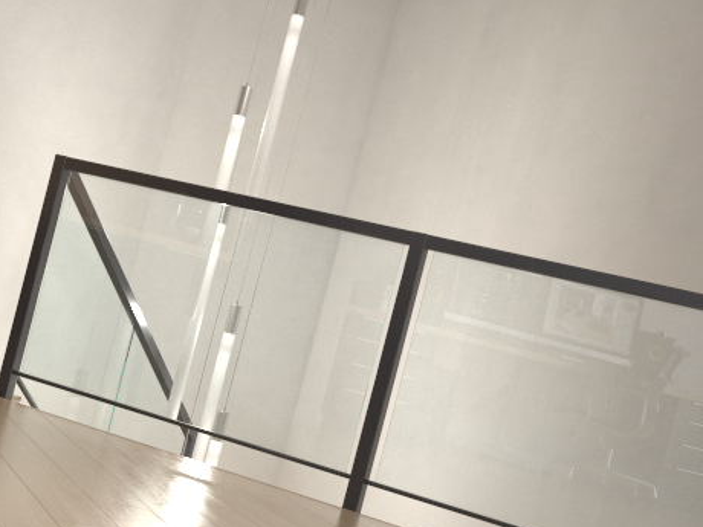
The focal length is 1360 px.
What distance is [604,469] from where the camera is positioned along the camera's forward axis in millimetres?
4507

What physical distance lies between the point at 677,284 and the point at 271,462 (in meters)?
3.62

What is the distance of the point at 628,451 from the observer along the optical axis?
4490 millimetres

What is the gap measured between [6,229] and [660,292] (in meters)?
3.51

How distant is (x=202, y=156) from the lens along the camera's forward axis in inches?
318

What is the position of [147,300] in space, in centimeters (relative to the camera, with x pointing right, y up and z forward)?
(-78, -14, 515)

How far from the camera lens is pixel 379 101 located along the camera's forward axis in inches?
331

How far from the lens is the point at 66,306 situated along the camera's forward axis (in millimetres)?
5270

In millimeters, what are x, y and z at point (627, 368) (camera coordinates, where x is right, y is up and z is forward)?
(886, -344, 4526)

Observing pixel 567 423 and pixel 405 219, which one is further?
pixel 405 219

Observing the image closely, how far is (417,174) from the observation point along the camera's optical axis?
7.69 meters

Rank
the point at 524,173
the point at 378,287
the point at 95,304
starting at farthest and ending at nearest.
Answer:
the point at 524,173, the point at 95,304, the point at 378,287

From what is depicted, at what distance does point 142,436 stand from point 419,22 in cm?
316

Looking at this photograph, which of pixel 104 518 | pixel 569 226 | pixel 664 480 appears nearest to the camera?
pixel 104 518

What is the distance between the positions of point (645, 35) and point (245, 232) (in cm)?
212

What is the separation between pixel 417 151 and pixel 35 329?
3081 millimetres

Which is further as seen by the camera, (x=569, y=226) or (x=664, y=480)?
(x=569, y=226)

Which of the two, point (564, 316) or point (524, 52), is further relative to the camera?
point (524, 52)

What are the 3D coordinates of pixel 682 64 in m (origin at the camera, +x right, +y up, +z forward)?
(1.34, 0.81, 5.78)

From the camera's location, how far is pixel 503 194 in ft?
22.3

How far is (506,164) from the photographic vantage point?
270 inches

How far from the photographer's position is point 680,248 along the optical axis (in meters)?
5.48

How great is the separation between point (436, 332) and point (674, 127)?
5.25 ft
